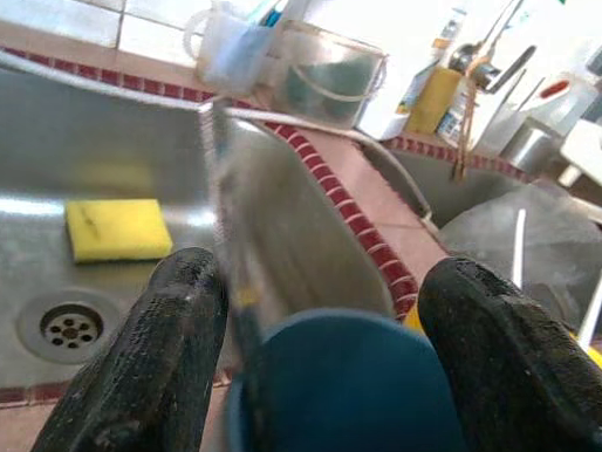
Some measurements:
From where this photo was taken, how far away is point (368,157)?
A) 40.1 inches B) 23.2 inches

B

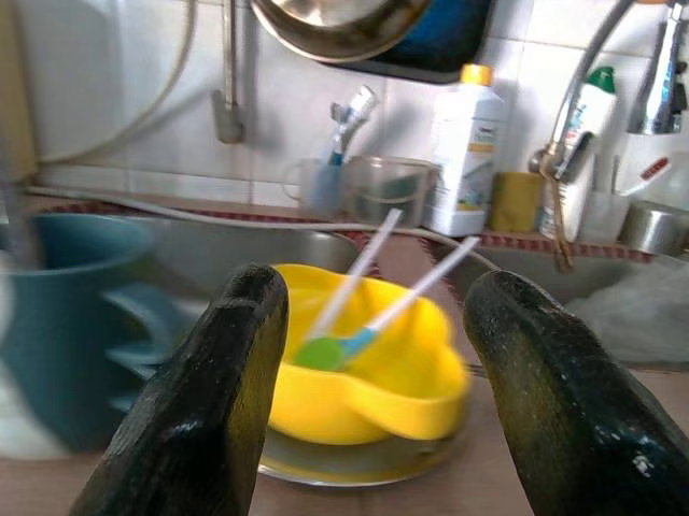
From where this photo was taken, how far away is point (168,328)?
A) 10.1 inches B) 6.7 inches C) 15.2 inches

B

